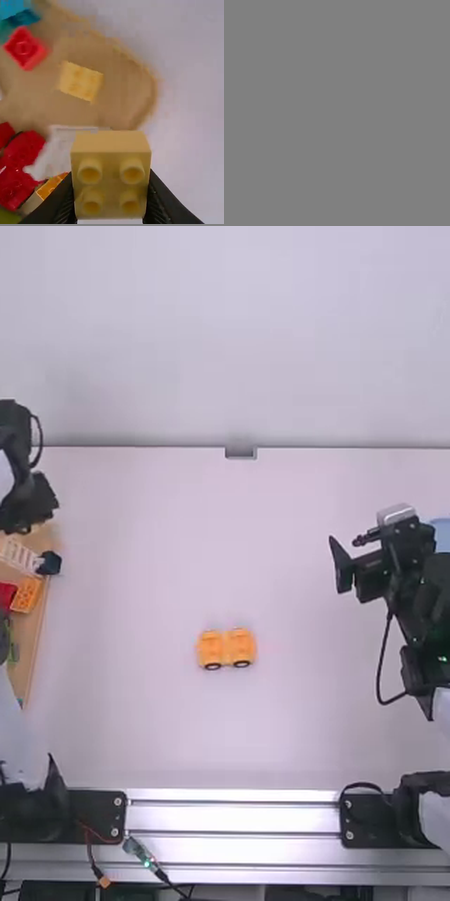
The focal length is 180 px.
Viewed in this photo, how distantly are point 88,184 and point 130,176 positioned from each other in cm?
1.9

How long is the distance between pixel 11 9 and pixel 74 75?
8.7cm

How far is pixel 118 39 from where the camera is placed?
0.201m

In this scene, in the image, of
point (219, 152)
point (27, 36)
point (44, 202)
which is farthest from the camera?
point (219, 152)

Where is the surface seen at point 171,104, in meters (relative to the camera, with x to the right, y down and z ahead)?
(0.067, -0.008, 0.206)

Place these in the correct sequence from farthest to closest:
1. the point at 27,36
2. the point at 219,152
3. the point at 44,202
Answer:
the point at 219,152 > the point at 27,36 > the point at 44,202

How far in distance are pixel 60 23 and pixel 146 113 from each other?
0.459 ft

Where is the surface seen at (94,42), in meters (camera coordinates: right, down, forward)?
(-0.019, -0.078, 0.203)

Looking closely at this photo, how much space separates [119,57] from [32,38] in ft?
0.308

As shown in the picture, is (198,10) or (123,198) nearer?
(123,198)

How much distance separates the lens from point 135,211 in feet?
0.263

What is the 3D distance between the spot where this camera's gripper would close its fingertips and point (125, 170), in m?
0.025

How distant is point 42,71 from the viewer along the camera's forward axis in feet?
0.699

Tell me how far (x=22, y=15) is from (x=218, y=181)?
0.288 meters

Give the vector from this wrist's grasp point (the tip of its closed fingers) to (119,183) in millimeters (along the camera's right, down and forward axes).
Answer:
(4, -4, -17)

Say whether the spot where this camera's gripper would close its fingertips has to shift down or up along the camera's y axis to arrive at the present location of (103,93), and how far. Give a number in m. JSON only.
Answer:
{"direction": "up", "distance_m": 0.056}

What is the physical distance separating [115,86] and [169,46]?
0.072 metres

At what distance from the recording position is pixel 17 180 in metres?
0.209

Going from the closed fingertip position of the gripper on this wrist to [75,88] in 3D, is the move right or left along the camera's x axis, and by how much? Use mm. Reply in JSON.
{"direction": "left", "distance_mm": 37}

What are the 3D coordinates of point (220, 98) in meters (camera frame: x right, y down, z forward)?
(0.120, -0.015, 0.201)

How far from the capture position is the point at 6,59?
21.5cm

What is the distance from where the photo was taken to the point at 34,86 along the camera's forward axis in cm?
21.6

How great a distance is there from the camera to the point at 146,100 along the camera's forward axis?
0.675 ft

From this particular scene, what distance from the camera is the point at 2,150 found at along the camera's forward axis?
21.5 centimetres

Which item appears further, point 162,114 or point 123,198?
point 162,114

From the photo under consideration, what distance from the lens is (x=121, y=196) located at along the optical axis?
0.258ft

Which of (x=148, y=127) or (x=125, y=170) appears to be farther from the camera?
(x=148, y=127)
